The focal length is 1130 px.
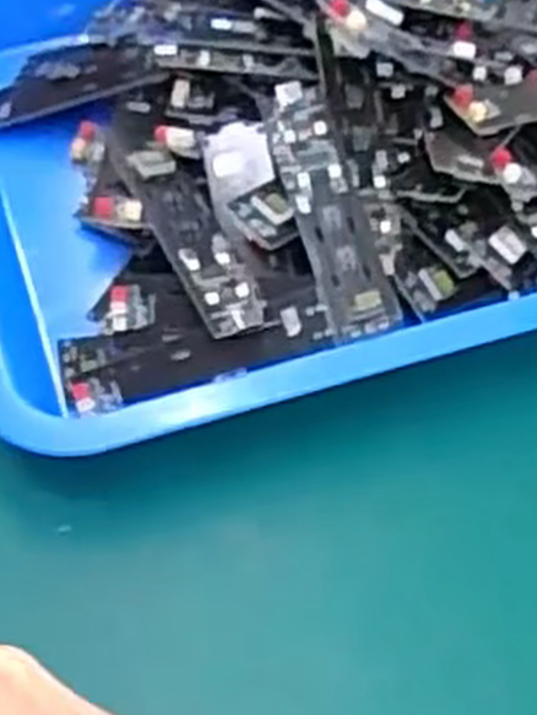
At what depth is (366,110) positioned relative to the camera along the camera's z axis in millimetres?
414

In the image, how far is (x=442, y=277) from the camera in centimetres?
40.5

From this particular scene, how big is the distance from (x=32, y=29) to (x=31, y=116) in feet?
0.187

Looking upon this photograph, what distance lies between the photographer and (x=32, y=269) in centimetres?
44.3

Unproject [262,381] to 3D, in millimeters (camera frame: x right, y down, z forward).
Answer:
(-2, 8, 371)

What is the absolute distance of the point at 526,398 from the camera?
40.4 cm

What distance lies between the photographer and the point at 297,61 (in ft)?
1.408

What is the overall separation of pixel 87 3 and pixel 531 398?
267mm

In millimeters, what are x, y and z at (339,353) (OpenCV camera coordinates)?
(24, -1, 376)

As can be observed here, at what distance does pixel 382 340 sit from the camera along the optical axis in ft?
1.240

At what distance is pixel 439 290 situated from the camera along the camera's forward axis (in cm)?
40.6

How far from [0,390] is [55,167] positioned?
136 millimetres

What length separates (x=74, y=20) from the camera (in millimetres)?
523

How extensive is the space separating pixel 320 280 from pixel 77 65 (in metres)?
0.174

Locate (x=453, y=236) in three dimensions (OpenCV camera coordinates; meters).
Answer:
(0.067, -0.042, 0.409)

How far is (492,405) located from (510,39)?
0.526 ft

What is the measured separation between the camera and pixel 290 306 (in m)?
0.386
